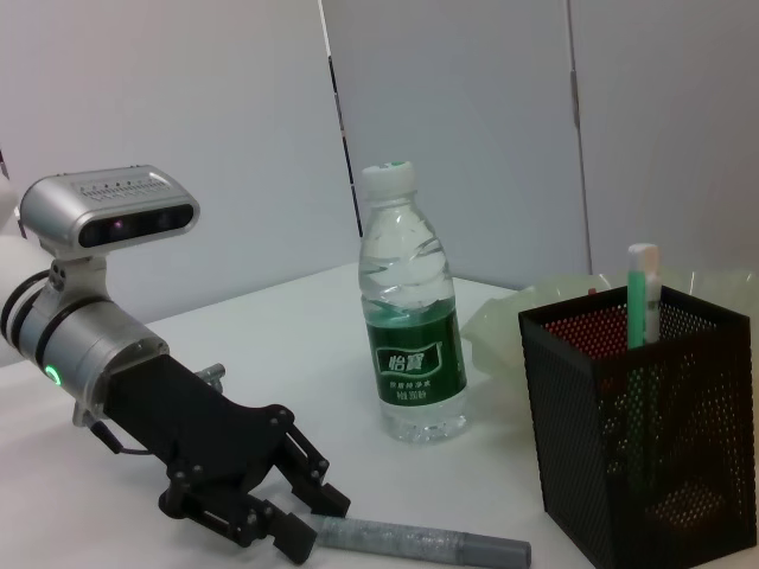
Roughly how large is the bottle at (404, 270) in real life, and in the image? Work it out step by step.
True span ≈ 18.1 cm
Edge pixels: (390, 164), (427, 441)
Span in the image = √((427 - 390)² + (441 - 164)²) = 279 px
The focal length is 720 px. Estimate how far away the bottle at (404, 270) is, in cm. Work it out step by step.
Depth = focal length × true span / span in the image = 720 × 18.1 / 279 = 46.7 cm
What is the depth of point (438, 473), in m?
0.436
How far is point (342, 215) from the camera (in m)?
0.987
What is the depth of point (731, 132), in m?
0.518
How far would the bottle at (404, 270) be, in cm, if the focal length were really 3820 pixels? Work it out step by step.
Depth = focal length × true span / span in the image = 3820 × 18.1 / 279 = 247.8 cm
